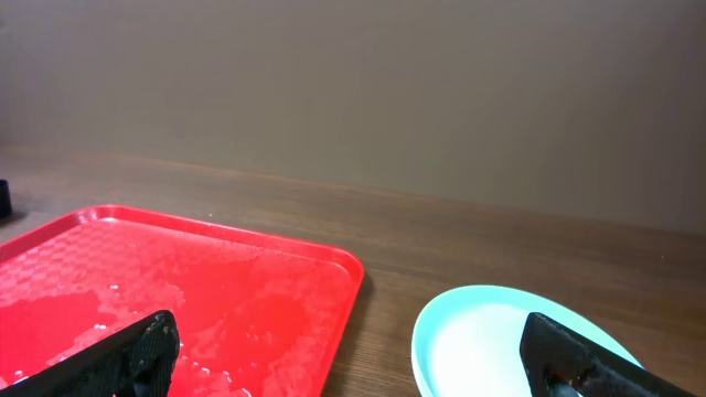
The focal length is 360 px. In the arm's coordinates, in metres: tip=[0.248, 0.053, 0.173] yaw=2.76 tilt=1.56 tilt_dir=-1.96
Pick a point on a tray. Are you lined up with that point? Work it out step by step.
Tray: at (256, 288)
Spot straight below the gripper: below the image
Gap right in the image ≈ -0.090 m
Gap up in the image ≈ 0.230 m
Image right, in the arm's axes = (cos(yaw), sin(yaw)) = (cos(2.76), sin(2.76)) = (-0.928, 0.372)
Image up, in the arm's axes = (-sin(yaw), cos(yaw)) = (-0.372, -0.928)
Move = gap right × image right + gap up × image up = -0.090 × (-0.928, 0.372) + 0.230 × (-0.372, -0.928) = (-0.002, -0.247) m
Goal = tip + move = (0.248, 0.053) + (-0.002, -0.247) = (0.246, -0.194) m
Distance to move = √((-0.002)² + (-0.247)²) = 0.247 m
Lined up (within 0.02 m)? 0.247 ≥ 0.02, so no
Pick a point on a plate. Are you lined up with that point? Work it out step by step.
Plate: at (467, 362)
Spot straight below the gripper: below the image
Gap right in the image ≈ 0.110 m
Gap up in the image ≈ 0.145 m
Image right, in the arm's axes = (cos(yaw), sin(yaw)) = (cos(2.76), sin(2.76)) = (-0.928, 0.372)
Image up, in the arm's axes = (-sin(yaw), cos(yaw)) = (-0.372, -0.928)
Move = gap right × image right + gap up × image up = 0.110 × (-0.928, 0.372) + 0.145 × (-0.372, -0.928) = (-0.156, -0.094) m
Goal = tip + move = (0.248, 0.053) + (-0.156, -0.094) = (0.092, -0.041) m
Distance to move = √((-0.156)² + (-0.094)²) = 0.182 m
Lined up (within 0.02 m)? 0.182 ≥ 0.02, so no
